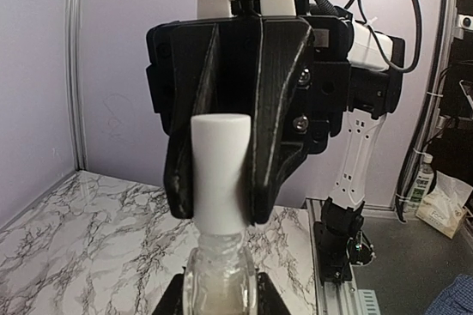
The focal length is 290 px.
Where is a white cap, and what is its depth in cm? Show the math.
Pixel: (221, 136)
Endpoints: (193, 174), (244, 174)
Apparent span = 244 − 193 = 51 px
Actual span ≈ 1.3 cm
Depth = focal length × actual span / apparent span = 290 × 1.3 / 51 = 7.4 cm
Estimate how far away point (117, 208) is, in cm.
69.4
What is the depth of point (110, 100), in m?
0.812
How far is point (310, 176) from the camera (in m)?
0.783
